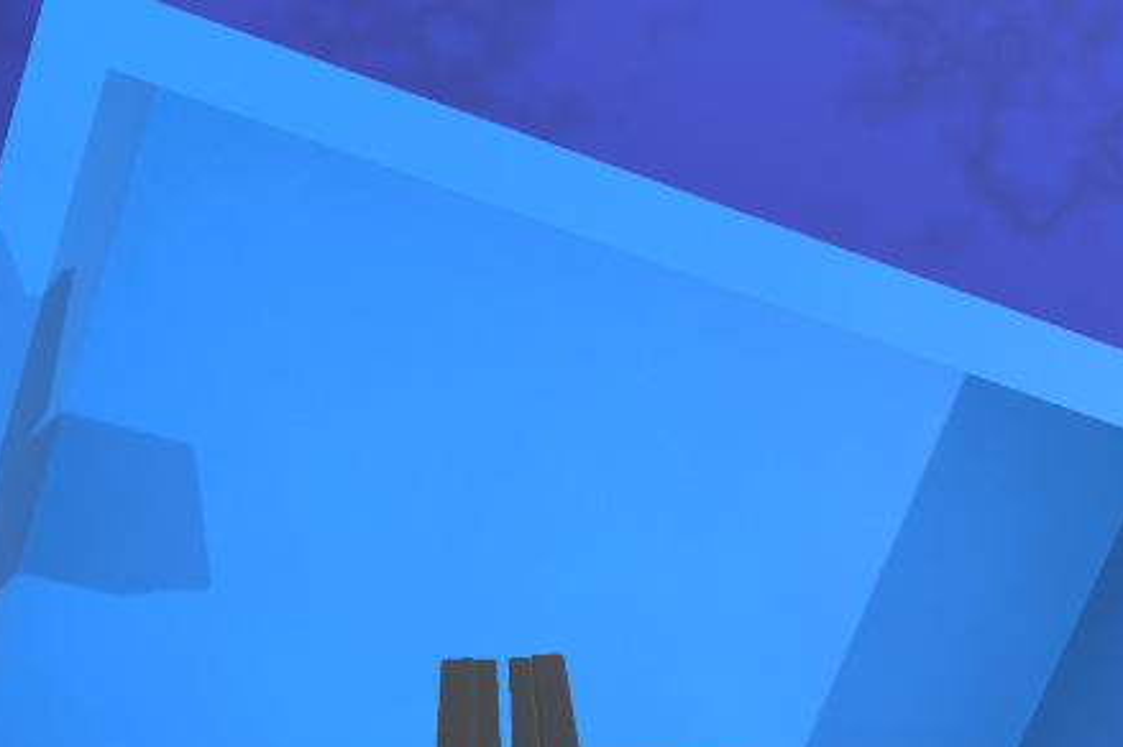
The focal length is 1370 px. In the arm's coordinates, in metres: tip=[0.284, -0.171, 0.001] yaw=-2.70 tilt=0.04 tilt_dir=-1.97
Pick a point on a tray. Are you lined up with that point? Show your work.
Tray: pixel (505, 469)
Going straight down, the gripper lands at: (491, 612)
Error right in the picture ≈ 0.002 m
Error up in the picture ≈ 0.018 m
Picture right, in the arm's axes = (cos(yaw), sin(yaw)) = (cos(-2.70), sin(-2.70)) = (-0.904, -0.427)
Picture up, in the arm's axes = (-sin(yaw), cos(yaw)) = (0.427, -0.904)
Move = error right · picture right + error up · picture up = 0.002 · (-0.904, -0.427) + 0.018 · (0.427, -0.904) = (0.006, -0.017) m
Target = tip + move = (0.284, -0.171) + (0.006, -0.017) = (0.290, -0.188) m
Length of the move = √(0.006² + (-0.017)²) = 0.018 m
Lined up (within 0.02 m)? 0.018 < 0.02, so yes
